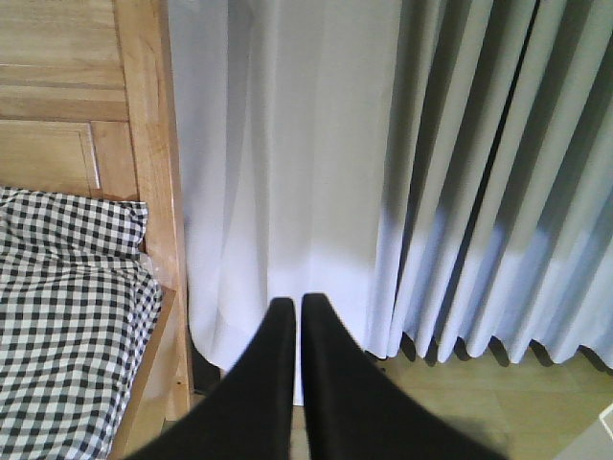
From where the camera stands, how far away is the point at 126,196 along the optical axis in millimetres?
851

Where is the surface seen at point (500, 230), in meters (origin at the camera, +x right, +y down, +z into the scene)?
(0.491, 0.043, 1.171)

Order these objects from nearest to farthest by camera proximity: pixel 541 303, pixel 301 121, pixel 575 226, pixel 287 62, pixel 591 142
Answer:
pixel 287 62 → pixel 301 121 → pixel 591 142 → pixel 575 226 → pixel 541 303

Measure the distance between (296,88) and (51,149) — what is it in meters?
0.427

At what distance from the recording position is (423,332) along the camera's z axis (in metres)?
1.286

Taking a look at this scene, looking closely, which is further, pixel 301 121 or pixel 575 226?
pixel 575 226

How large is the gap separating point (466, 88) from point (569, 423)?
88.2 centimetres

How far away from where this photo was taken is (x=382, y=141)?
90.9 centimetres

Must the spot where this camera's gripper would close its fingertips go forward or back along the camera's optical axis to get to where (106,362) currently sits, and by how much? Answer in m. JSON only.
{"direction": "forward", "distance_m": 0.513}

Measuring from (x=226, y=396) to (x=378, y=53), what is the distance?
2.769 feet

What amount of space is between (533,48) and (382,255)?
0.526 meters

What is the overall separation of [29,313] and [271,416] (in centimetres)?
70.3

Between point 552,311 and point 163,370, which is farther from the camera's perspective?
point 552,311

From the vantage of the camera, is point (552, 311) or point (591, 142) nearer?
point (591, 142)

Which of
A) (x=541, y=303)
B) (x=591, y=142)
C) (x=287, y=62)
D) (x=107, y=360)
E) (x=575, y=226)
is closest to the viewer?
(x=107, y=360)

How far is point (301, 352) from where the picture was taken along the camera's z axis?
0.117 m

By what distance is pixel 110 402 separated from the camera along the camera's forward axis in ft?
2.000

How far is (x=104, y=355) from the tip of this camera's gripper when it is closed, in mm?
598

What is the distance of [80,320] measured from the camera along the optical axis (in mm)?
669

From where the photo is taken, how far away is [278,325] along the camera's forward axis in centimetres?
10.2

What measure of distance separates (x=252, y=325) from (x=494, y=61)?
2.391 feet

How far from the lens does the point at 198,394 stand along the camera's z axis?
1.216 metres

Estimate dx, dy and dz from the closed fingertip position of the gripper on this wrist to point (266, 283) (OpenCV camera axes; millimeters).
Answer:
(-62, 113, 853)

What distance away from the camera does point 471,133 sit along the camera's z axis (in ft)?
3.429

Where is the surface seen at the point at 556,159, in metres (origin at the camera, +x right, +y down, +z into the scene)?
(0.559, -0.115, 1.051)

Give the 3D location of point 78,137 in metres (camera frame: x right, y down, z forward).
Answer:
(-0.362, -0.124, 0.799)

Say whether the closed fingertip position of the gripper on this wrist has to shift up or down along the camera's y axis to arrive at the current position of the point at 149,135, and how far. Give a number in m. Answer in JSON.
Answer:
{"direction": "up", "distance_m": 0.156}
